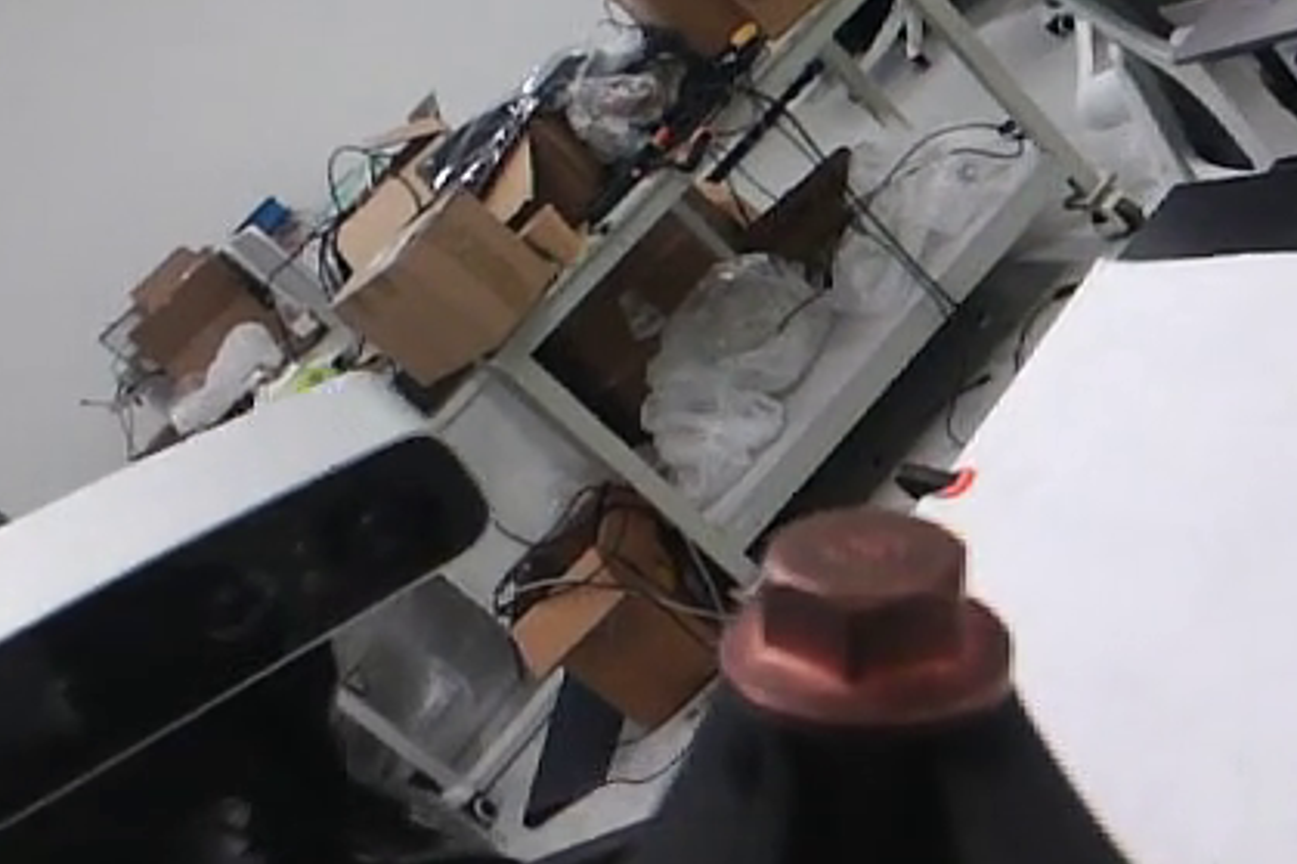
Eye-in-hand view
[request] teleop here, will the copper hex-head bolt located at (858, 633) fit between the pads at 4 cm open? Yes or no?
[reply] yes
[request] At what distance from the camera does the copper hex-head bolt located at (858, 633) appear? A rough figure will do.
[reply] 9 cm
